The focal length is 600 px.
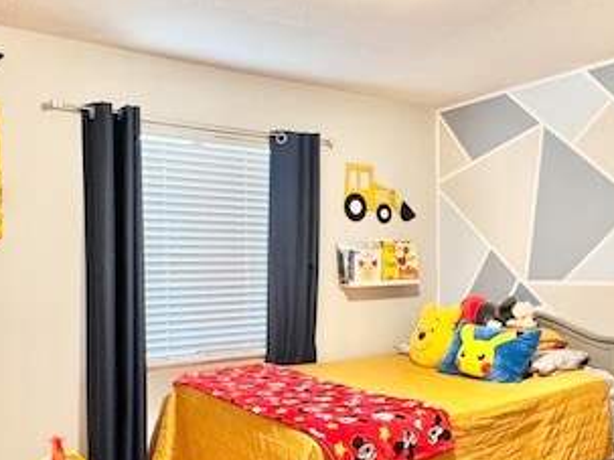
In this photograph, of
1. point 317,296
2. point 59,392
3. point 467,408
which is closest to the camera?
point 467,408

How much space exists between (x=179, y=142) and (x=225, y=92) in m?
0.39

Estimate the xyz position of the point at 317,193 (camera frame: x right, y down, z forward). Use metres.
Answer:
(0.07, -0.20, 3.46)

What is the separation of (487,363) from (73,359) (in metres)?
2.01

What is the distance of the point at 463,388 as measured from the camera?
2736 mm

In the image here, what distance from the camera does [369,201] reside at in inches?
149

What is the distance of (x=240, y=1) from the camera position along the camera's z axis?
8.11ft

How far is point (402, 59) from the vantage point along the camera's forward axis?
3.13 meters

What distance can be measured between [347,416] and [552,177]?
200 cm

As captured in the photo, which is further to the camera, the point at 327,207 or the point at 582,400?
the point at 327,207

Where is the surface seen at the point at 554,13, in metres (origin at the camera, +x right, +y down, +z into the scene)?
(1.04, -0.90, 2.55)

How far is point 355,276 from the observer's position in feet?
11.8

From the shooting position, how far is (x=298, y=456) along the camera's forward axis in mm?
1989

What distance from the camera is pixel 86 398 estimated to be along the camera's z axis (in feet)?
9.29

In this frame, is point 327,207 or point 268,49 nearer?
point 268,49

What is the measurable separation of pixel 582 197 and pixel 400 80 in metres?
1.21

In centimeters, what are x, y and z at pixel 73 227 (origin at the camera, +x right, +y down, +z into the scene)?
(-107, 0, 287)

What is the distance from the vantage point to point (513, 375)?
2.82 m

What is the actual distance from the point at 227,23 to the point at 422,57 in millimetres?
1011

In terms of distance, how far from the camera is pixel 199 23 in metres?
2.70

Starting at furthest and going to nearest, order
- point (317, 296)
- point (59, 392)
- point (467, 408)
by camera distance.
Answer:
point (317, 296)
point (59, 392)
point (467, 408)

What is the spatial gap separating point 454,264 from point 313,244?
1.10 metres

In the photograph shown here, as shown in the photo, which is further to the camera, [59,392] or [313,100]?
[313,100]
